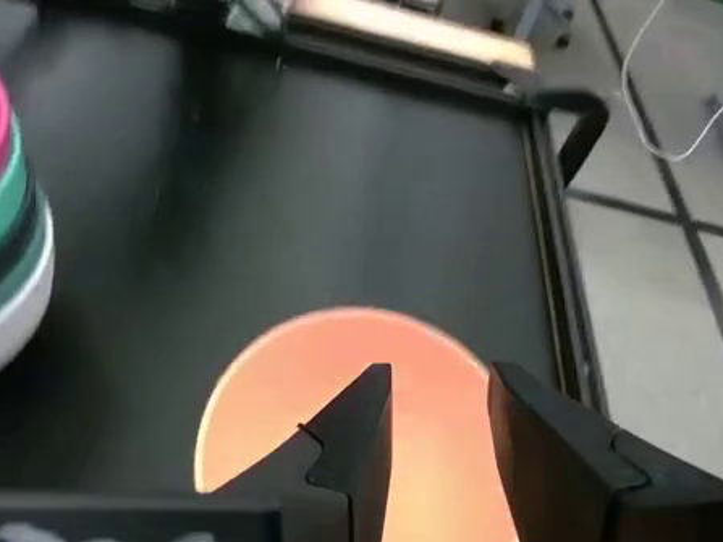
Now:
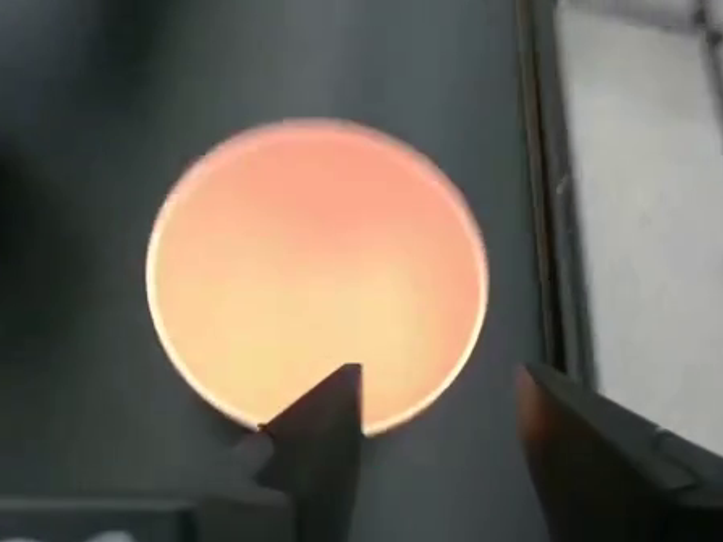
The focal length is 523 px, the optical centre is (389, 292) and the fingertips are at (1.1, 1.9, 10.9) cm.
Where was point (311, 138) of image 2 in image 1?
[352, 316]
